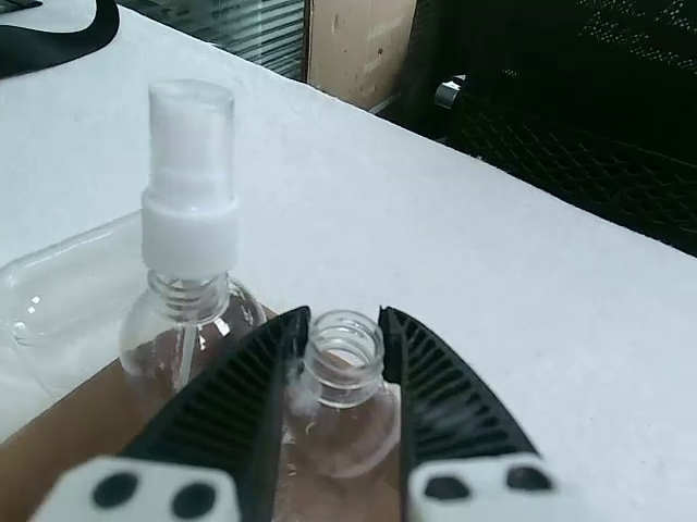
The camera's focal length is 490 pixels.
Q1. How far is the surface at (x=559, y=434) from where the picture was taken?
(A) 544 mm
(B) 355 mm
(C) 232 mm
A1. (C)

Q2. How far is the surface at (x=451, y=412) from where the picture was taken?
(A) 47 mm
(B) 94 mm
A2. (B)

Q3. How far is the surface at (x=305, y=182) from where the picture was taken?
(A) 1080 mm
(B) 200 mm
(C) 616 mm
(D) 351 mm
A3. (D)

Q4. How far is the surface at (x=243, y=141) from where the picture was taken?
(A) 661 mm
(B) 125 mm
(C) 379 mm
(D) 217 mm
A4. (C)

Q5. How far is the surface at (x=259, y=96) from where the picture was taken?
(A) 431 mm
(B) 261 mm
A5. (A)

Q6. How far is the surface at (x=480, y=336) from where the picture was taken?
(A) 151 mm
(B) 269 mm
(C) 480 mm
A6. (B)

